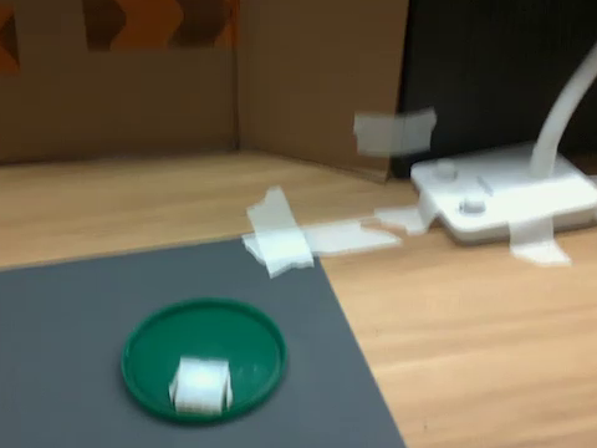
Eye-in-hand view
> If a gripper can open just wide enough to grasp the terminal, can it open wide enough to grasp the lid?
no
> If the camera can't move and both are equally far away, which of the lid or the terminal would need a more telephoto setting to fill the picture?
the terminal
